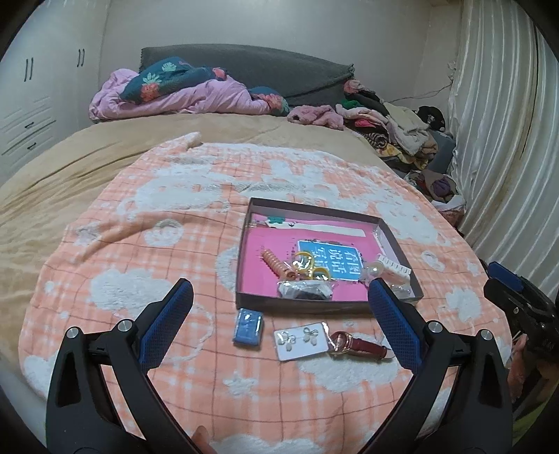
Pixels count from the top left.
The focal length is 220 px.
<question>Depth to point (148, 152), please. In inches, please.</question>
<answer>24.3 in</answer>
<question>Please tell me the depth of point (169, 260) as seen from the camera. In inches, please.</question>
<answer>12.2 in</answer>
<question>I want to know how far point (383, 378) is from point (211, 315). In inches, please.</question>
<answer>10.0 in</answer>
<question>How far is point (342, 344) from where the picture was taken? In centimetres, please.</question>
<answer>23.5 cm</answer>
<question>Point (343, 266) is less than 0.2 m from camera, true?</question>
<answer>No</answer>
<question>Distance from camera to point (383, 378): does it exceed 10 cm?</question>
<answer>Yes</answer>
